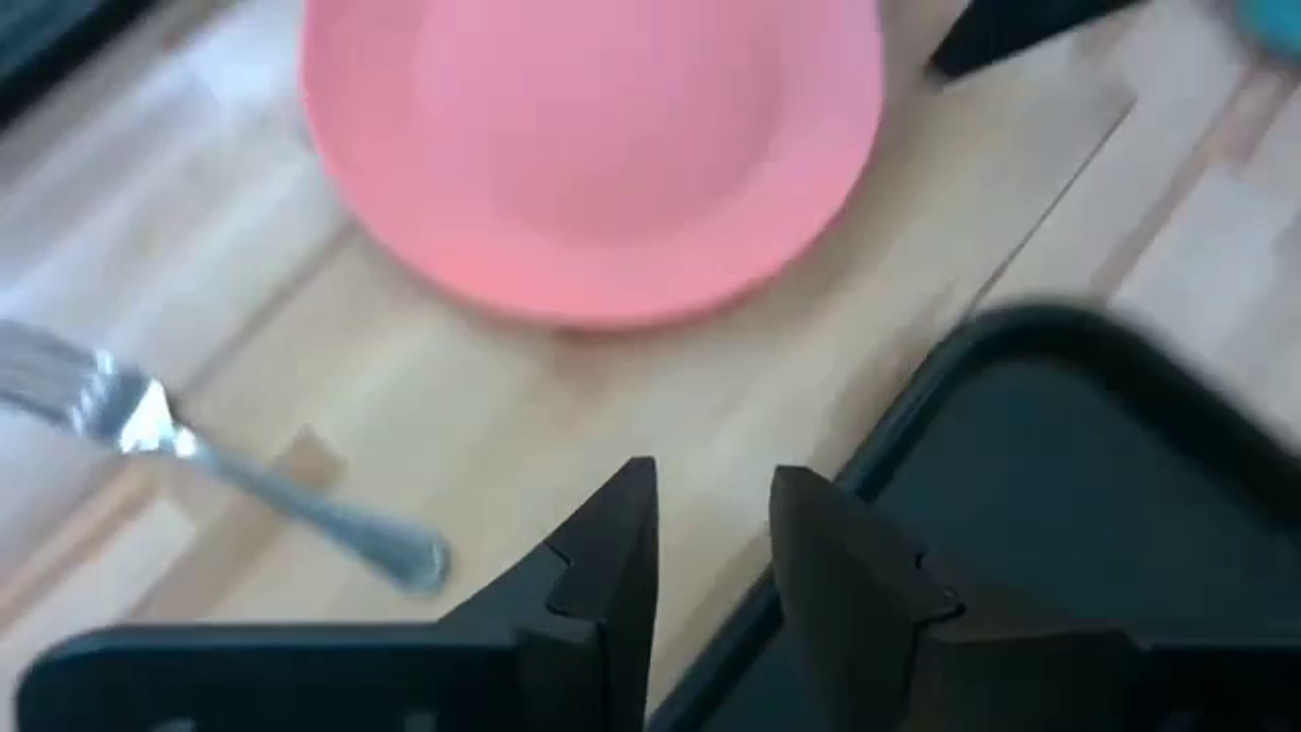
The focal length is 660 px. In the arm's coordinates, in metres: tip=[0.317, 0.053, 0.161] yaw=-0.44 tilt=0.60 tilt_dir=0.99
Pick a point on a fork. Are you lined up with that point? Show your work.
Fork: pixel (204, 458)
Going straight down, the gripper lands at: (644, 521)
Error right in the picture ~ -0.176 m
Error up in the picture ~ 0.024 m
Picture right, in the arm's axes = (cos(yaw), sin(yaw)) = (cos(-0.44), sin(-0.44)) = (0.905, -0.426)
Picture up, in the arm's axes = (-sin(yaw), cos(yaw)) = (0.426, 0.905)
Move = error right * picture right + error up * picture up = -0.176 * (0.905, -0.426) + 0.024 * (0.426, 0.905) = (-0.149, 0.097) m
New position = tip + move = (0.317, 0.053) + (-0.149, 0.097) = (0.168, 0.150) m
Distance to move = sqrt((-0.149)**2 + 0.097**2) = 0.178 m
Lined up (within 0.02 m)? 0.178 >= 0.02, so no
